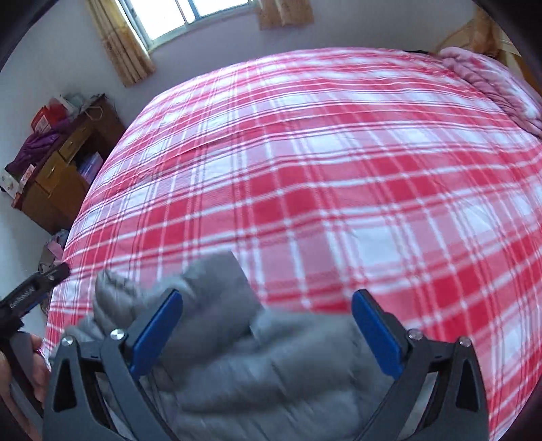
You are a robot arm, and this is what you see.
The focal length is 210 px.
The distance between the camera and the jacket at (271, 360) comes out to 0.129 m.
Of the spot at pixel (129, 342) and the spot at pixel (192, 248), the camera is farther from the spot at pixel (192, 248).
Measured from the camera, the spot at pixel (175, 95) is 0.631 m away.
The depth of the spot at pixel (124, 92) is 1.227 m.
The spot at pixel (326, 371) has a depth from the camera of 0.118 m.
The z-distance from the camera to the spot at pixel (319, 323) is 0.140 m.
